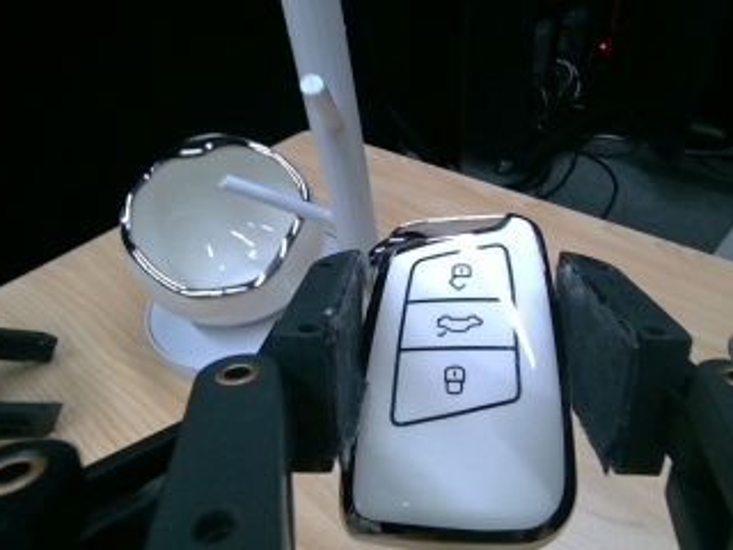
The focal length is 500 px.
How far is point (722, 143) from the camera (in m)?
1.708
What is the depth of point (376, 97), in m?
1.461
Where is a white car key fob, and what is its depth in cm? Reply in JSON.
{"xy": [456, 475], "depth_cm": 8.1}
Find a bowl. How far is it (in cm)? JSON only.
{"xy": [221, 248], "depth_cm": 38.3}
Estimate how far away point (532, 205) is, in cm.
46.5
